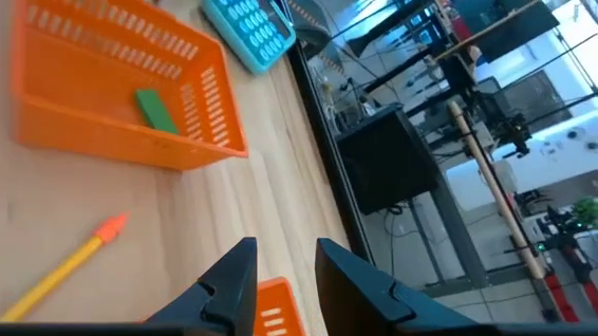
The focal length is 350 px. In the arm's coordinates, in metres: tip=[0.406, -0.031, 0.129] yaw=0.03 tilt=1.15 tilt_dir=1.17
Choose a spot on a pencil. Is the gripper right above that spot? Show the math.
Pencil: at (65, 268)
Spot straight below the gripper: (103, 332)
Gap right in the picture ≈ -0.032 m
Gap up in the picture ≈ 0.026 m
Picture right, in the arm's axes = (cos(yaw), sin(yaw)) = (cos(0.03), sin(0.03)) = (1.000, 0.030)
Picture up, in the arm's axes = (-sin(yaw), cos(yaw)) = (-0.030, 1.000)
Move = gap right × picture right + gap up × picture up = -0.032 × (1.000, 0.030) + 0.026 × (-0.030, 1.000) = (-0.033, 0.025) m
Goal = tip + move = (0.406, -0.031) + (-0.033, 0.025) = (0.373, -0.006) m
Distance to move = √((-0.033)² + 0.025²) = 0.041 m
Lined up (within 0.02 m)? 0.041 ≥ 0.02, so no
